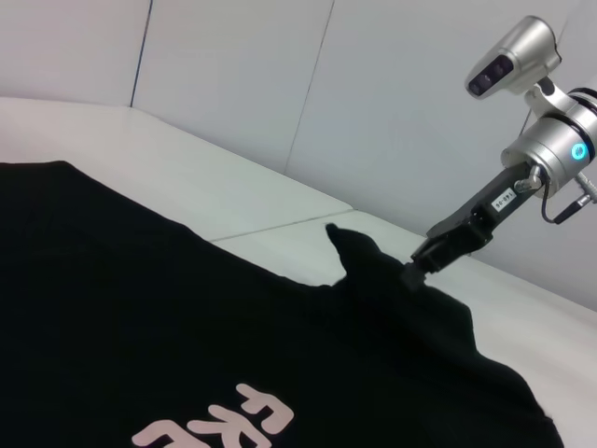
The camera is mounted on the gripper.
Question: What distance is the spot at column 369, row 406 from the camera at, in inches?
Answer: Approximately 16.4 in.

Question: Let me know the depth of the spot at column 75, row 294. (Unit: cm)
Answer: Approximately 45.0 cm.

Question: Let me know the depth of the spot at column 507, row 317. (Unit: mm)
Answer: Approximately 686 mm.

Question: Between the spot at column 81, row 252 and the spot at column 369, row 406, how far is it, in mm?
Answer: Approximately 289 mm.

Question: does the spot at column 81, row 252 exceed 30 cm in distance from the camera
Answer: Yes.

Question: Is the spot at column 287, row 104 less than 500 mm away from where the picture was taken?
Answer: No.

